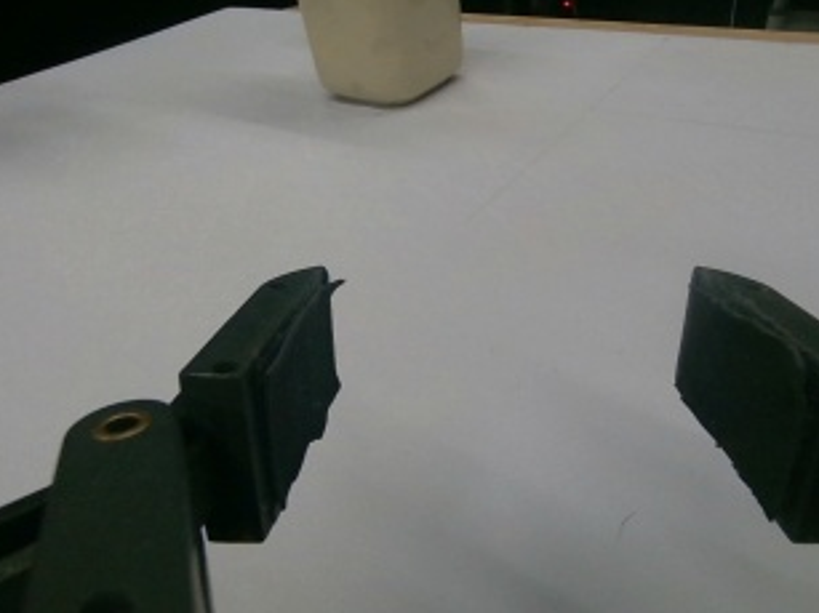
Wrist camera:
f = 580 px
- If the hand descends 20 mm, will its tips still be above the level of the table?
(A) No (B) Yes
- (B) Yes
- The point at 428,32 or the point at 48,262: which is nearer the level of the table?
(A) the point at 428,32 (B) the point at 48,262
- (B) the point at 48,262
